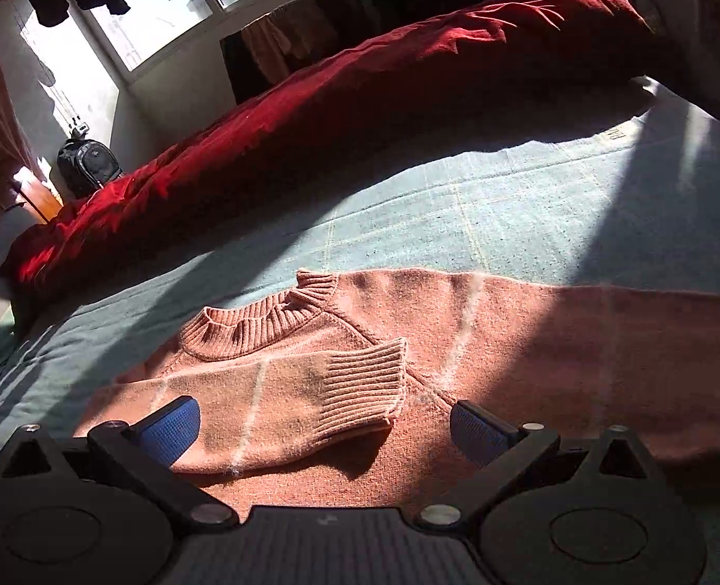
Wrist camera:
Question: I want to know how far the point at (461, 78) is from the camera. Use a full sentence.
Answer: In this image, the depth of the point at (461, 78) is roughly 20.8in.

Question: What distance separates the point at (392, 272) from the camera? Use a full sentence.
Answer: The scene depth at the point at (392, 272) is 13.9in.

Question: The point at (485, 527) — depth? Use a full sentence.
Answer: In camera coordinates, the point at (485, 527) has a depth of 2.1in.

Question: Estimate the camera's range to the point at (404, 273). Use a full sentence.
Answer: The picture puts the point at (404, 273) at a depth of 13.4in.

